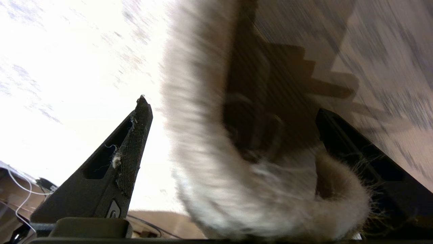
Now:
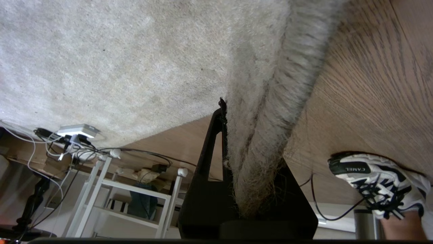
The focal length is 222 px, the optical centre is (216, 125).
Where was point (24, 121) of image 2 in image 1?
[31, 171]
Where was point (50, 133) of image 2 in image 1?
[51, 185]
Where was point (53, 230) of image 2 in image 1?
out of view
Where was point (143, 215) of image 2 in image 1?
out of view
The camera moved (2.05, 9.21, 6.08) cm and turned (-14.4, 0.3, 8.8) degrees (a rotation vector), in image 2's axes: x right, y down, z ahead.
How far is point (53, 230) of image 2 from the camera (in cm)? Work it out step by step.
In image 1: out of view, so can't triangulate
Depth ≈ 156.0 cm
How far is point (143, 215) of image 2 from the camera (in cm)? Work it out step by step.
In image 1: out of view, so can't triangulate
Depth ≈ 147.4 cm
